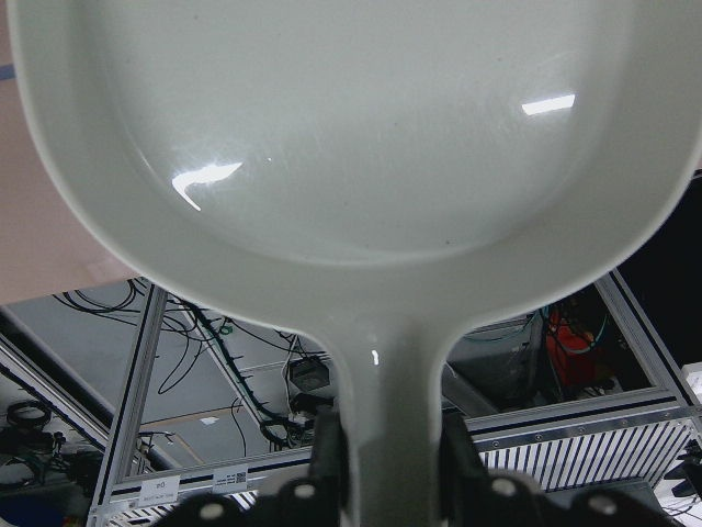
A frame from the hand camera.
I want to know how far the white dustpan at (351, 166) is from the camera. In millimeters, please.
206 mm, roughly.

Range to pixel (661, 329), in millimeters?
Estimated at 1066 mm.

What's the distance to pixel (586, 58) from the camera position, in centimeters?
It's roughly 19.4 cm from the lens.

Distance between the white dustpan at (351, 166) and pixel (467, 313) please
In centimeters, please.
About 8.2 cm apart.

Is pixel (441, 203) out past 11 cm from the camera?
Yes.

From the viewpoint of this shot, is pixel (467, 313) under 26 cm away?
Yes.

